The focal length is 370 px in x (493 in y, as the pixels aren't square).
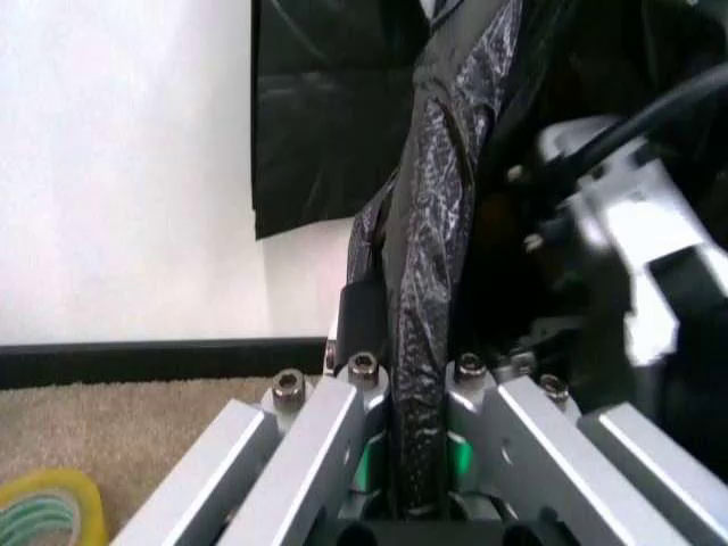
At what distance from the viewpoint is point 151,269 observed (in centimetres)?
46.1

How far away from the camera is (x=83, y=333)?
47.6cm

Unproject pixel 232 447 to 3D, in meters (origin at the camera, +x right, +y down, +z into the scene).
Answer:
(-0.025, 0.025, 0.071)

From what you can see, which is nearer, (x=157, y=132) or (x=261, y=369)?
(x=157, y=132)

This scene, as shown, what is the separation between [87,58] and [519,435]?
0.449 metres

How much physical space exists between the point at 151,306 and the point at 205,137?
0.192m

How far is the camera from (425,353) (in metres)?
0.089

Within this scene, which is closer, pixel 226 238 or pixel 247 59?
pixel 247 59

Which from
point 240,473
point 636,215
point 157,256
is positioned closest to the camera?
point 240,473

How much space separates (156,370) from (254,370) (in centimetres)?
13.4

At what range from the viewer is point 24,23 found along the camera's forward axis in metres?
0.334

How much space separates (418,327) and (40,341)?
1.868 feet

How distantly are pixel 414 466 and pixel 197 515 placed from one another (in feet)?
0.160

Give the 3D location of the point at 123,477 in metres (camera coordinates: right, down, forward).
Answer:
(-0.283, 0.180, 0.435)

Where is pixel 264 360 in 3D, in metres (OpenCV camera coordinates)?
(-0.146, 0.095, 0.556)

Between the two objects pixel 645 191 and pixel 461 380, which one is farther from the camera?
pixel 645 191

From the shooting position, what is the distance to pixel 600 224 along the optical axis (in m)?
0.123

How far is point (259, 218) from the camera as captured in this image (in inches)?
15.09

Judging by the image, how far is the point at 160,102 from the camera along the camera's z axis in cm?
38.6

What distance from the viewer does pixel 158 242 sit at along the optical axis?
17.66 inches

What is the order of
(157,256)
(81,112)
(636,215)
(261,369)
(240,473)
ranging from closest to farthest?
(240,473) → (636,215) → (81,112) → (157,256) → (261,369)

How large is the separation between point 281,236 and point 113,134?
199mm

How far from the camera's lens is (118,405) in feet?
1.622
